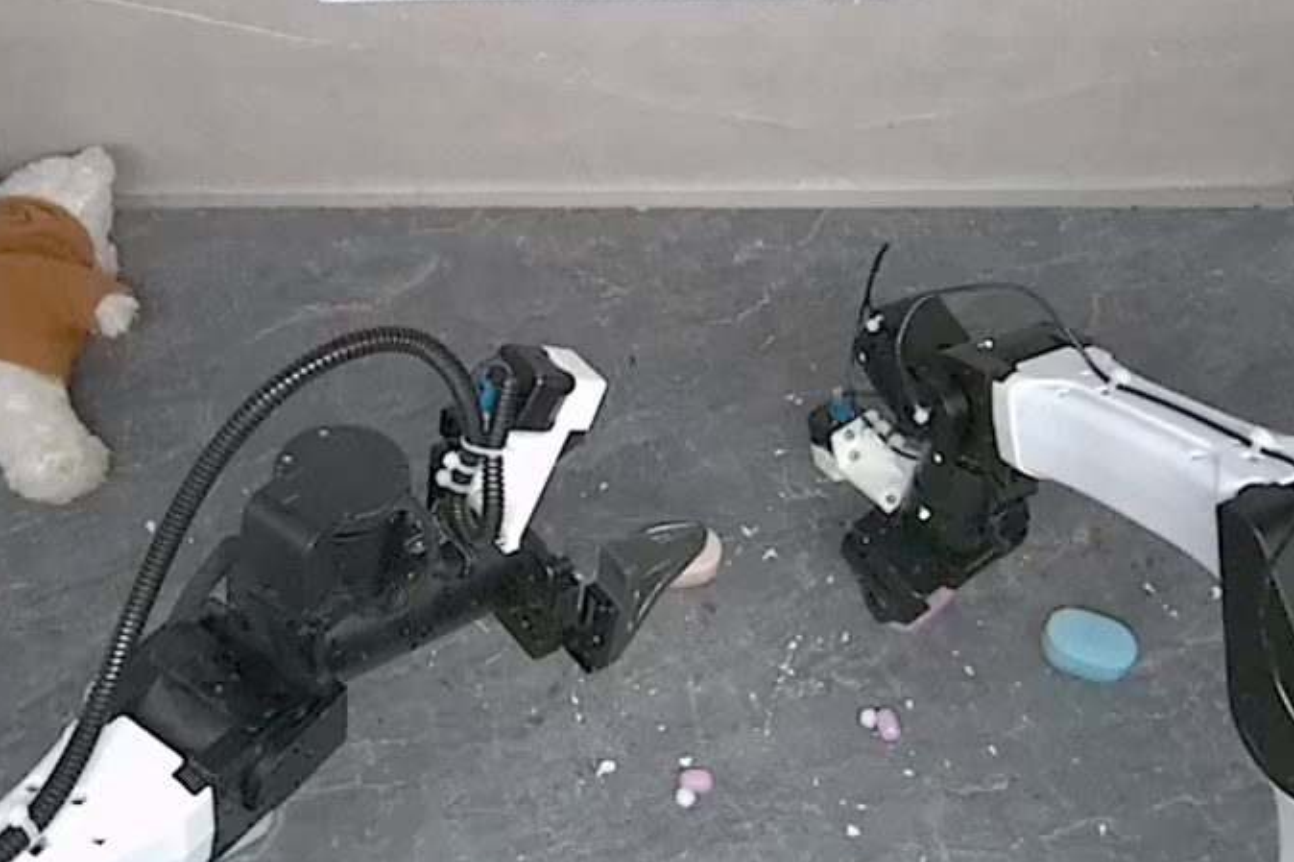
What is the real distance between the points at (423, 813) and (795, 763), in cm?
24.2
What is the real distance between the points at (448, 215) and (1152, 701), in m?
0.678
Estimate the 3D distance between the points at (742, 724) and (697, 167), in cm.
51.4
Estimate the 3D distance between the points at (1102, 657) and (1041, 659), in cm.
4.0
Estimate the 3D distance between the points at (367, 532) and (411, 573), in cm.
7.1
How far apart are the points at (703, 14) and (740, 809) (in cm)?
60.0
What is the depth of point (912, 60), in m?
1.164
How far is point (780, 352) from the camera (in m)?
1.129
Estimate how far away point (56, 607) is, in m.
0.987
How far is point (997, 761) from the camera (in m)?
0.912
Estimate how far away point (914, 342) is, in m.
0.832
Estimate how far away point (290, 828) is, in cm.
88.1
